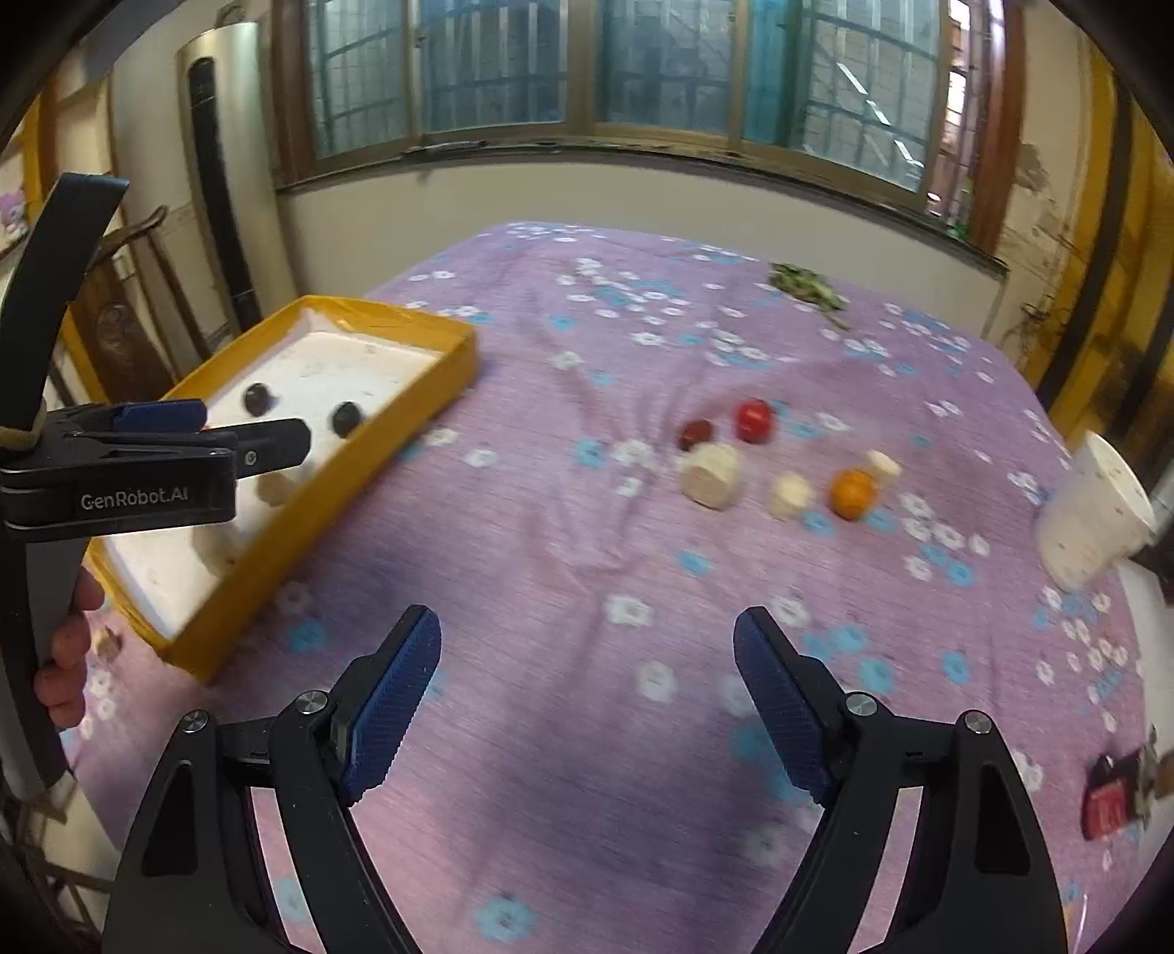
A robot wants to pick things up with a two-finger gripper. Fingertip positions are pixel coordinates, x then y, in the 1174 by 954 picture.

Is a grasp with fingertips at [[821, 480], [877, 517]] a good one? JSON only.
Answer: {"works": true}

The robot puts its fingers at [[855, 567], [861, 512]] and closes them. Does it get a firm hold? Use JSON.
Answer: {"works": false, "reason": "finger_hits_object"}

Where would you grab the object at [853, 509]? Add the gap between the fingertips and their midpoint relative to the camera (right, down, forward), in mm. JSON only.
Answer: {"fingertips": [[826, 476], [870, 531]], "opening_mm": 50, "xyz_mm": [168, 8, 252]}

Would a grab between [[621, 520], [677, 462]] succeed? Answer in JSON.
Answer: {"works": false, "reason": "slips"}

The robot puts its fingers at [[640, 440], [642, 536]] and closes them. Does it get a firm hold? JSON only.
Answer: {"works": false, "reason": "misses"}

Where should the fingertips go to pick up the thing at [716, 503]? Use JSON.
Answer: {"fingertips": [[664, 470], [751, 498]]}

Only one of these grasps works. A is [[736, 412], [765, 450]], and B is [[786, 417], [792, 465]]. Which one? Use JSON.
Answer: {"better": "A", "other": "misses"}

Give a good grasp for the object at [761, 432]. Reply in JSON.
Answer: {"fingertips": [[720, 409], [782, 454]]}

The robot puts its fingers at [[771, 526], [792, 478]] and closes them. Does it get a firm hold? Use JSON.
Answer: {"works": true}

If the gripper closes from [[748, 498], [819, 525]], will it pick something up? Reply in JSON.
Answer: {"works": true}

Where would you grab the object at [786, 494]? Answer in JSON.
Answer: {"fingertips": [[756, 487], [817, 520]]}

